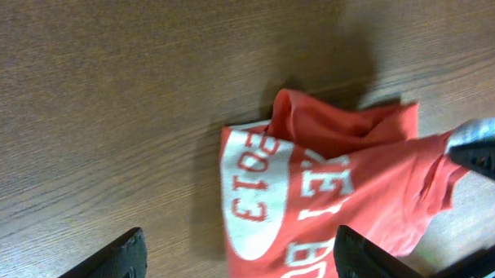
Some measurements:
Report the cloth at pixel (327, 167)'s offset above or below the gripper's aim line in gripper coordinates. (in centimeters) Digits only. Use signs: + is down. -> 4.0
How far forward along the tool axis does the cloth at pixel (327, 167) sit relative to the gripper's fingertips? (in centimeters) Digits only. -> 12.0
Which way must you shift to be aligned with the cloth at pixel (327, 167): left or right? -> right
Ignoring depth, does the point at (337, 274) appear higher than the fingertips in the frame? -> no
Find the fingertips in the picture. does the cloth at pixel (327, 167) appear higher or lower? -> higher
